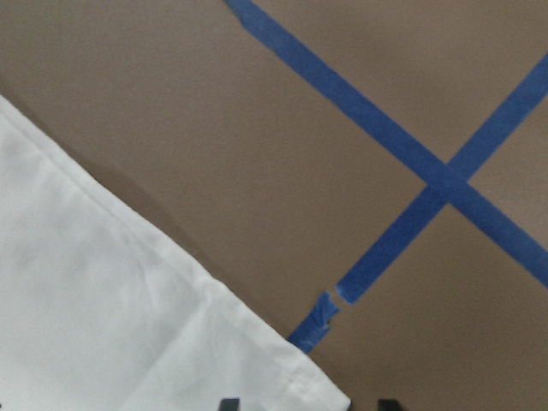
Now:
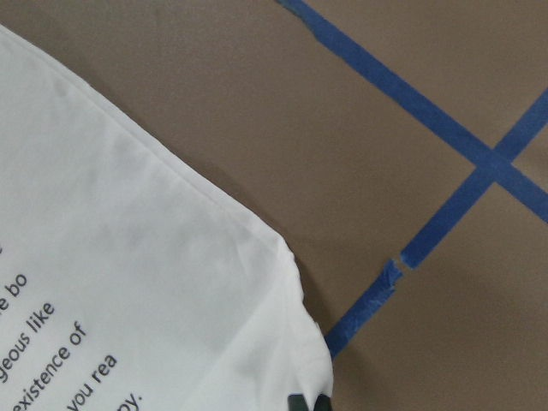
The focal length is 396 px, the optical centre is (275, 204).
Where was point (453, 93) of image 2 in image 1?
[401, 96]
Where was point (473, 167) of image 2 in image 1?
[424, 184]
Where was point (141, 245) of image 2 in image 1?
[31, 267]
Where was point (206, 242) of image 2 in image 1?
[108, 266]
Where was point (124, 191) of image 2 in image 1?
[13, 202]
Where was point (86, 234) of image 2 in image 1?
out of view
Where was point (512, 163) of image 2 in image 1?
[469, 182]
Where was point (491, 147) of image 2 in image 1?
[445, 162]
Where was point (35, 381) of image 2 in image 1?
out of view
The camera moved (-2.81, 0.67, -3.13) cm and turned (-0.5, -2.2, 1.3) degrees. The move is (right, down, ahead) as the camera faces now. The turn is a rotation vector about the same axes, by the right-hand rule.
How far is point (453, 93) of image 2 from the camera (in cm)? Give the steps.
Match in image 1: (401, 96)
Lens distortion: small
Corrected for the turn = (401, 96) rotated by (0.5, 2.2, -1.3) degrees = (416, 88)
Disparity in x = 416 − 453 = -37 px
Pixels from centre = 416 − 275 = 141 px
Depth = (focal length × move right − pixels from centre × move ahead) / disparity = (396 × (-2.81) − 141 × (-3.13)) / (-37) = (-1112.76 − (-441.33)) / (-37) = -671.43 / (-37) = 18.1 cm
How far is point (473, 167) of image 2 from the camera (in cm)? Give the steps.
Match in image 1: (424, 184)
Lens distortion: small
Corrected for the turn = (424, 184) rotated by (0.5, 2.2, -1.3) degrees = (441, 177)
Disparity in x = 441 − 473 = -32 px
Pixels from centre = 441 − 275 = 166 px
Depth = (focal length × move right − pixels from centre × move ahead) / disparity = (396 × (-2.81) − 166 × (-3.13)) / (-32) = (-1112.76 − (-519.58)) / (-32) = -593.18 / (-32) = 18.5 cm
